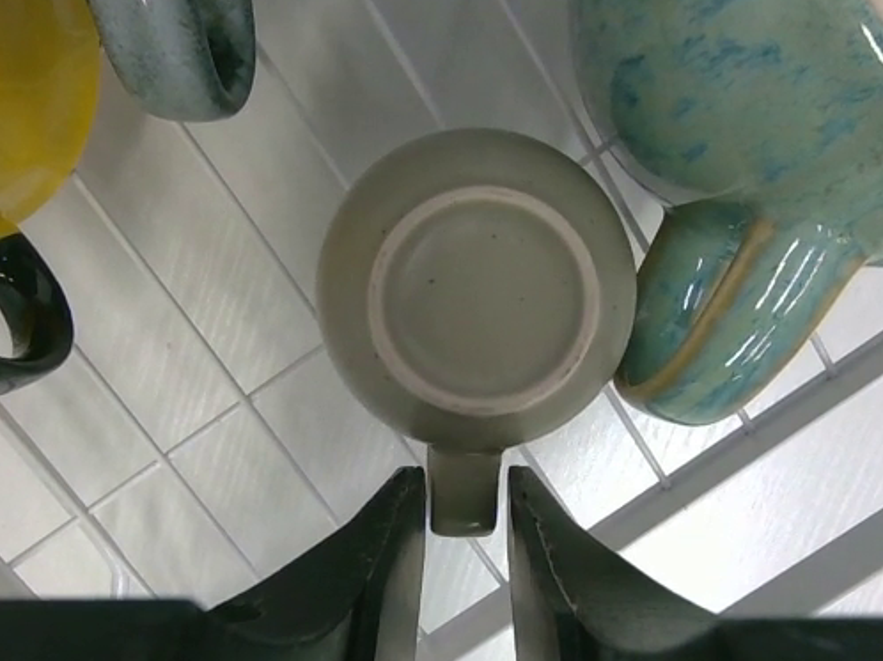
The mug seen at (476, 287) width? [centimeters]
My estimate is 5.6 cm.

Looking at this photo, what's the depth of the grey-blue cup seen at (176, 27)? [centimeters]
Roughly 10.3 cm from the viewpoint.

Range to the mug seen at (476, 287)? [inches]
The camera is 4.7 in from the mug seen at (476, 287).

